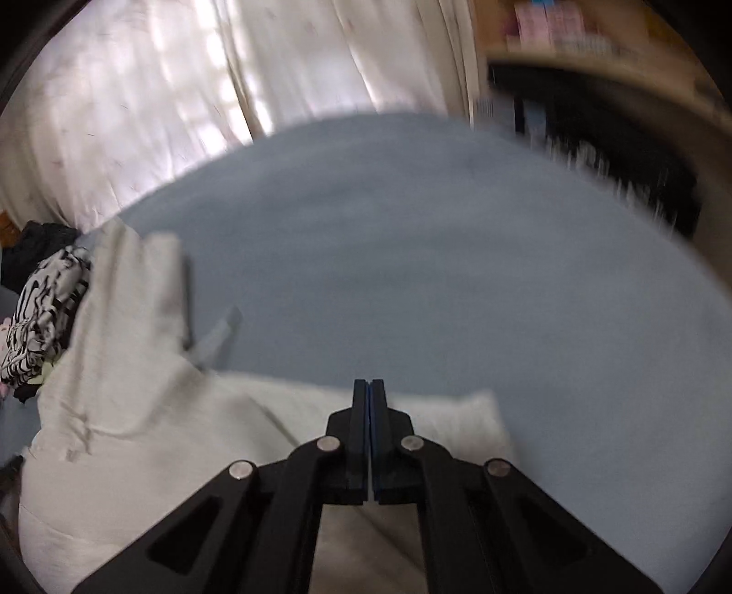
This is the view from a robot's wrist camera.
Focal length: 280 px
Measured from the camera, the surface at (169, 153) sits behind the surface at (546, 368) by 608mm.
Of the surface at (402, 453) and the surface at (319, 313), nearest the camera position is the surface at (402, 453).
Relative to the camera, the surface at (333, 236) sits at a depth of 269mm.
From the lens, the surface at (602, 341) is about 145mm away.
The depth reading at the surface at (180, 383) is 157mm.
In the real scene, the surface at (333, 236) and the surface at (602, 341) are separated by 252mm, point to point.
